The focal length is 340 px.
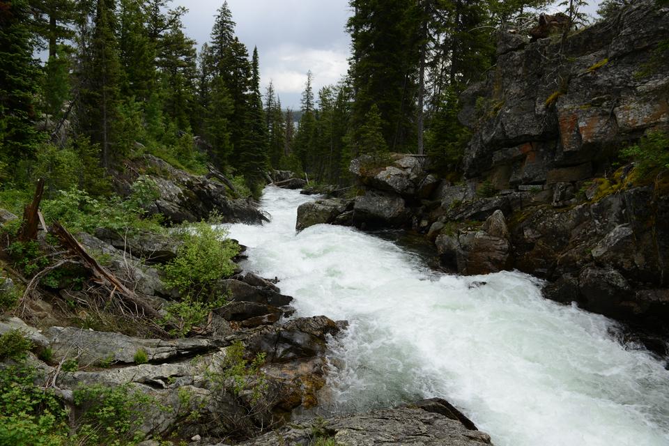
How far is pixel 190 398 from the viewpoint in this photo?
596 centimetres

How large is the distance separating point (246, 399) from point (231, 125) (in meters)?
33.4

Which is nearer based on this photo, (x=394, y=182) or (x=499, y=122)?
(x=499, y=122)

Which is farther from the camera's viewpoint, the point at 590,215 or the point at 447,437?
the point at 590,215

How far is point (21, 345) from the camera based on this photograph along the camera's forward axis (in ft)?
16.3

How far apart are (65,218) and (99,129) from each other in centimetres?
865

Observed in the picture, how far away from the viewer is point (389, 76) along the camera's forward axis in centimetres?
2783

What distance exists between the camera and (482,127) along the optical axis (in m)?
18.3

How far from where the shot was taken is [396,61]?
27.8 metres

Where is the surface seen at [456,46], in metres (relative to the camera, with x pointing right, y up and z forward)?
(8.85, 12.86, 24.92)

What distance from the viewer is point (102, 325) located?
7.24 m

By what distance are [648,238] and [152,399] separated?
1272cm

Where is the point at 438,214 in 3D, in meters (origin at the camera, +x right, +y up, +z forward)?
(6.21, 0.48, 20.41)

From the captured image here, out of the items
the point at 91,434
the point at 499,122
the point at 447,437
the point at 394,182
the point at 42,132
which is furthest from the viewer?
the point at 394,182

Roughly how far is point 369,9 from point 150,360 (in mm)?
28910

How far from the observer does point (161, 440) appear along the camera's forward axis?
5207 mm

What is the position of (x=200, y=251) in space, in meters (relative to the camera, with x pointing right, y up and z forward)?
(-4.29, -0.92, 10.95)

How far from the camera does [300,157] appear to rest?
2458 inches

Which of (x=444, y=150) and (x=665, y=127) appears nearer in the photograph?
(x=665, y=127)

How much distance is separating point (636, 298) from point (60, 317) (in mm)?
14447

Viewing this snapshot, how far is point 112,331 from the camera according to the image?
7258mm

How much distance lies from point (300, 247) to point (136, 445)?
1288 cm

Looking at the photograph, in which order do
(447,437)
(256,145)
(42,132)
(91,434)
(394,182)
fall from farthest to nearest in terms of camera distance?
(256,145) > (394,182) > (42,132) > (447,437) > (91,434)
